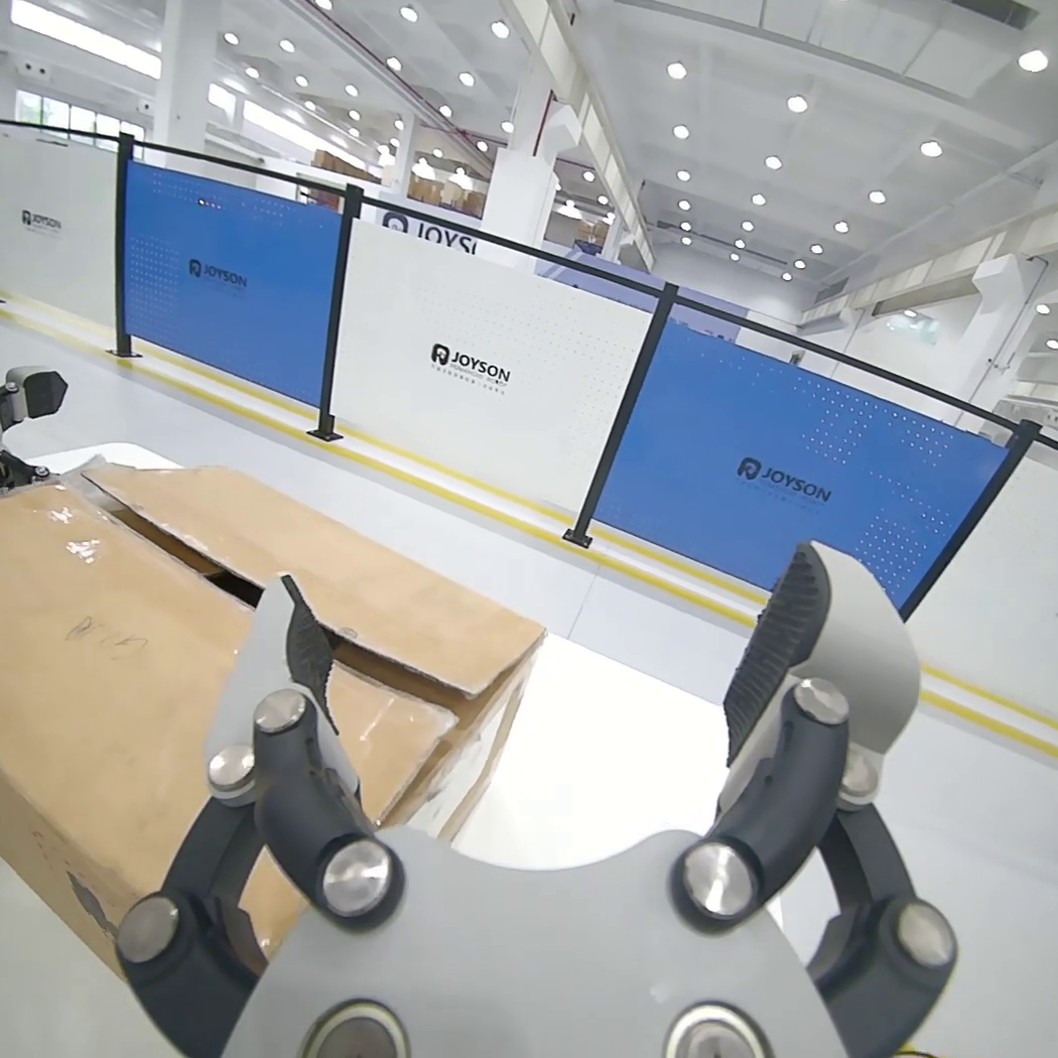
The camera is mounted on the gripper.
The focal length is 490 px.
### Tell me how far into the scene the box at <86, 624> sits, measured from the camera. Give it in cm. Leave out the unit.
23.4

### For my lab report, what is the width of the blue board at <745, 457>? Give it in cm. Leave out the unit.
92.9

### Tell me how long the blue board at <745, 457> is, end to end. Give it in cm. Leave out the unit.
139.9

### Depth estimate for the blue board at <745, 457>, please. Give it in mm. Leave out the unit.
2087

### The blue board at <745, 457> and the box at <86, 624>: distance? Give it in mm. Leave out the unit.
2157

